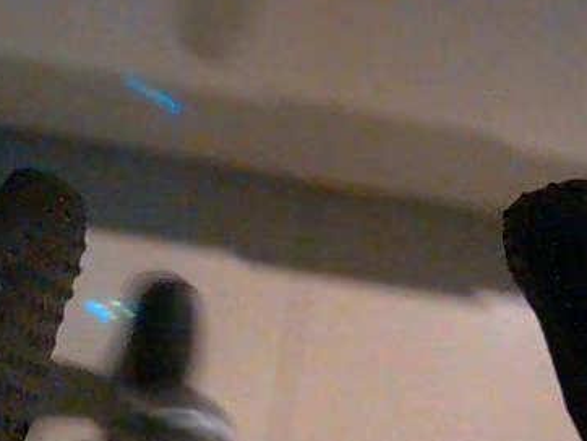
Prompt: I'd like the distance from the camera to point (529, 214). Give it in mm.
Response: 98 mm or so.

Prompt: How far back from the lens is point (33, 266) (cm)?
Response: About 7.9 cm.

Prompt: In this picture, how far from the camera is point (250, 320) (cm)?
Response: I'd estimate 66.2 cm.

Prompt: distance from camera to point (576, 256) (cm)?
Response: 8.7 cm or so.

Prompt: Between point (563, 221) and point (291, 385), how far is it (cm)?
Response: Roughly 59.9 cm in a straight line.

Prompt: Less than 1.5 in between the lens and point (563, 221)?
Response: No

